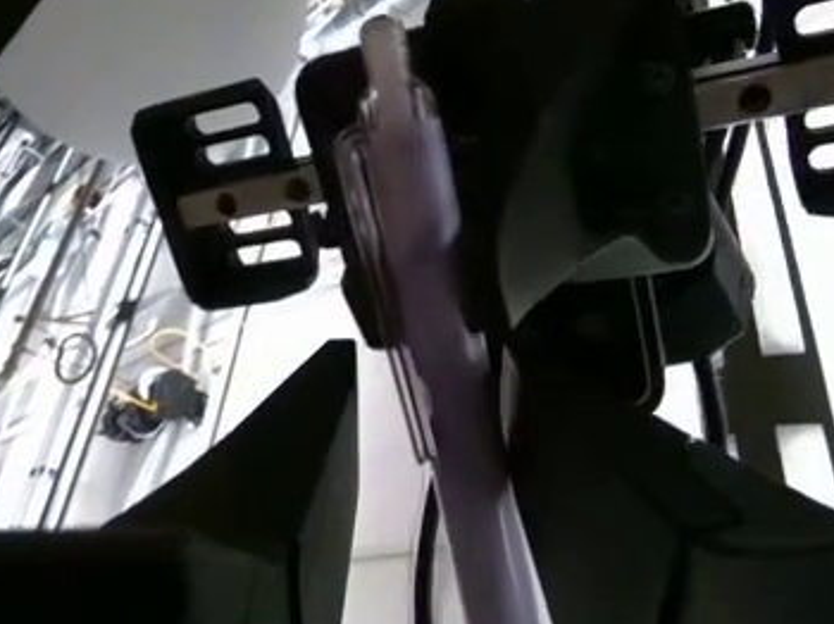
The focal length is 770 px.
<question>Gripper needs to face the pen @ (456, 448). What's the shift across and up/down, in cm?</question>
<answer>Right 0.4 centimeters / down 0.9 centimeters</answer>
